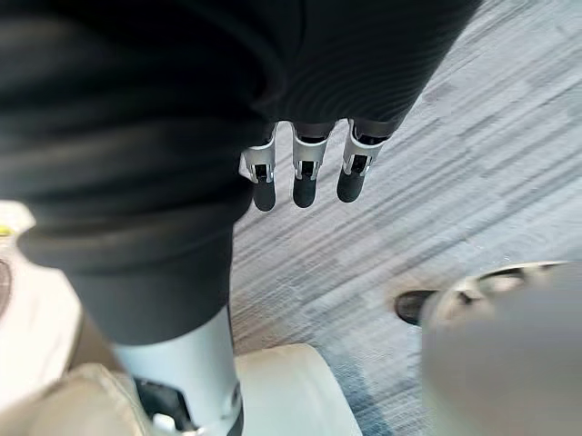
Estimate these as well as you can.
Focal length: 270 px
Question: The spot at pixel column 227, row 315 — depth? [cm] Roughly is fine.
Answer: 7 centimeters

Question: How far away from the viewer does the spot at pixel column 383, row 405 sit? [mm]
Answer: 498 millimeters

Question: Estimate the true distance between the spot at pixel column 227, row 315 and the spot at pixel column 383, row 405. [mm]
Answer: 552 millimeters

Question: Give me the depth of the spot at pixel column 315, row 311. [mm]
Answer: 573 millimeters

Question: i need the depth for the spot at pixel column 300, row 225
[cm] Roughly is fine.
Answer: 63 centimeters

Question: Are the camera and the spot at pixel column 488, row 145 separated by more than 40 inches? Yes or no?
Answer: No

